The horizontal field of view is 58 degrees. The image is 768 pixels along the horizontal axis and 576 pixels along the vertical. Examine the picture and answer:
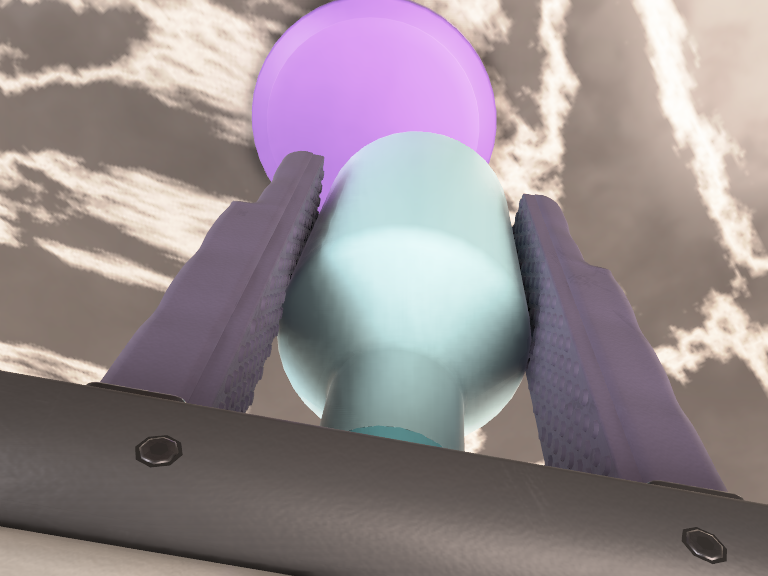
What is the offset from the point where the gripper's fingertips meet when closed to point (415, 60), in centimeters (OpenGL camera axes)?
(0.4, 7.2, -8.3)

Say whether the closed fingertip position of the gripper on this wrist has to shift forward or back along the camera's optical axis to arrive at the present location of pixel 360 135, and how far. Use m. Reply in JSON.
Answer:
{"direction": "forward", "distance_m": 0.099}

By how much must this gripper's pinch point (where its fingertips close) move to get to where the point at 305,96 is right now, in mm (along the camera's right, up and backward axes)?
(-44, 60, -93)

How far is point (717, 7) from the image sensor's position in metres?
0.29

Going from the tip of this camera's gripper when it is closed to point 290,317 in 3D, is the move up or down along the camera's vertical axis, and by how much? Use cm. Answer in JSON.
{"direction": "down", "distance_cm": 3.0}

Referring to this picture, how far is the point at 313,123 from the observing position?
30.5 centimetres

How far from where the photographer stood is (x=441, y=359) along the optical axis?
13.7 cm

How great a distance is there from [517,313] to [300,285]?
4.8 cm

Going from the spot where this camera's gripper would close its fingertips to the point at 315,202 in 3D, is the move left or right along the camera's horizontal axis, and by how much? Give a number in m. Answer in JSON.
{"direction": "left", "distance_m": 0.029}

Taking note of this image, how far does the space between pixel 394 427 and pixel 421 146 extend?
10.7 cm

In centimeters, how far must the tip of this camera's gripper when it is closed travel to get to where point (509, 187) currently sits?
13.3

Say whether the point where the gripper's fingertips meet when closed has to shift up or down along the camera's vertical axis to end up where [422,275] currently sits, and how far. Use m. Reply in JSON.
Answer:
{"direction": "down", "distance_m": 0.020}

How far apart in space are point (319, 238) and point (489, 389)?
0.05 meters

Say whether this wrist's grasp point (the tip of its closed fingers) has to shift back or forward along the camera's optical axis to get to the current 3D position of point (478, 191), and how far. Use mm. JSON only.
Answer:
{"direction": "back", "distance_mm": 23}

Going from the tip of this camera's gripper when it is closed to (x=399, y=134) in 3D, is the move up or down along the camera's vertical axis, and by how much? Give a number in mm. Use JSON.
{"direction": "up", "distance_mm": 24}

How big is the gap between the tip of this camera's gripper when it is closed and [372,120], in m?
0.11

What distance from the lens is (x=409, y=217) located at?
0.15 m

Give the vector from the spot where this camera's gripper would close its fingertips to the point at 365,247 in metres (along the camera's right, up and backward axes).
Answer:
(-0.014, -0.014, 0.060)

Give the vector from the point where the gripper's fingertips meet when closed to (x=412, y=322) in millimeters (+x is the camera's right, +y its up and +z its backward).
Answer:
(-4, -30, 68)

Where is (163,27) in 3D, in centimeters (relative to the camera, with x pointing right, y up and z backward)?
(-9.7, 11.4, -30.3)
